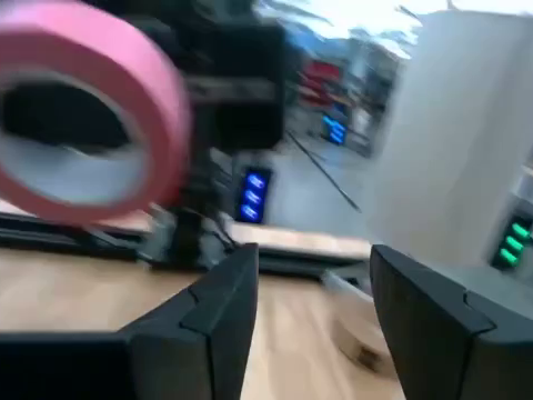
If the robot picked up the pink tape roll, it would carry it to the white cylinder by moving it to the right in the frame.
In terms of distance from the viewer, the pink tape roll is, compared with the white cylinder, closer.
The vertical direction in the image that takes the gripper away from the white cylinder is down.
